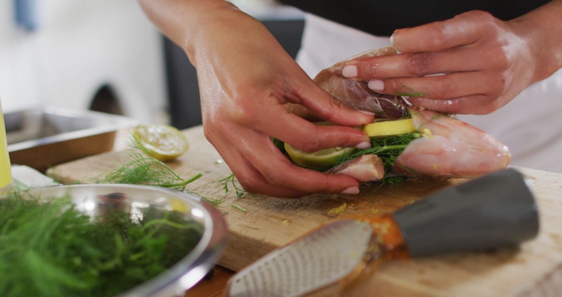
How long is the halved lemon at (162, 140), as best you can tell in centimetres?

6.2 centimetres

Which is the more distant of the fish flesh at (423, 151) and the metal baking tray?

the metal baking tray

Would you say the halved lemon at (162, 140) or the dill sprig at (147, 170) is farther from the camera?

the halved lemon

